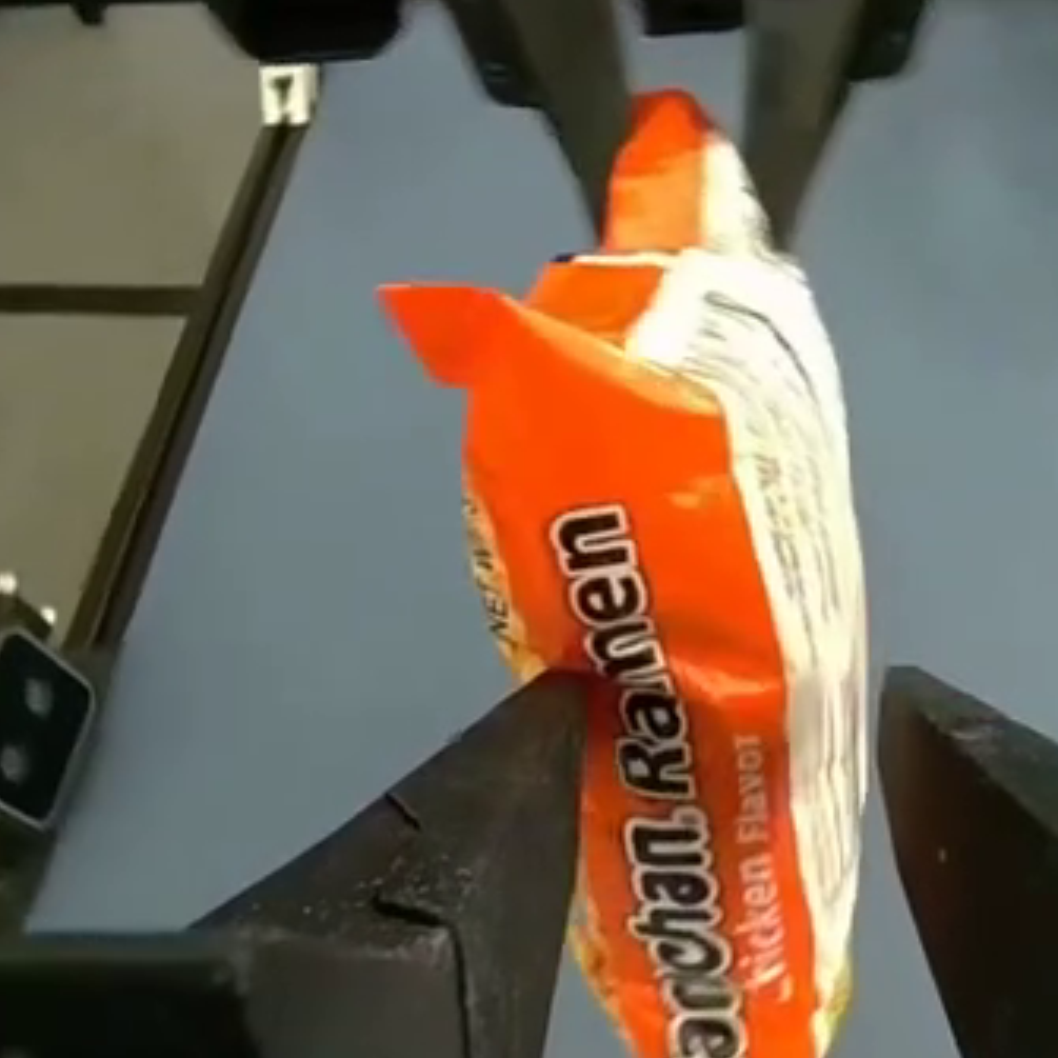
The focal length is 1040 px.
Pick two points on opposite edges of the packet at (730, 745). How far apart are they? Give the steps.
Real span ≈ 9.6 cm
Opposite edges: (588, 258), (821, 1055)
Apparent span = √((821 − 588)² + (1055 − 258)²) = 830 px
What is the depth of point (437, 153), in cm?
45.1
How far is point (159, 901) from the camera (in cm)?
26.9
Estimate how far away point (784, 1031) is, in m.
0.118
